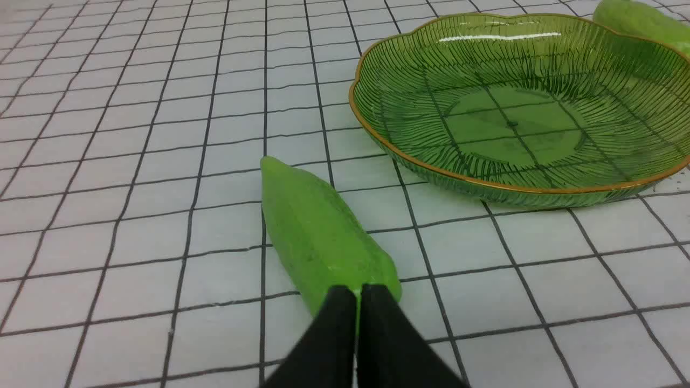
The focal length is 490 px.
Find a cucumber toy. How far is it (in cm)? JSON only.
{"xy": [331, 255], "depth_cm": 23.1}
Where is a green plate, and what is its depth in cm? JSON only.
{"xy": [525, 106], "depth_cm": 39.9}
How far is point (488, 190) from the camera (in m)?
0.281
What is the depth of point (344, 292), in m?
0.109
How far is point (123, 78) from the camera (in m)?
0.476
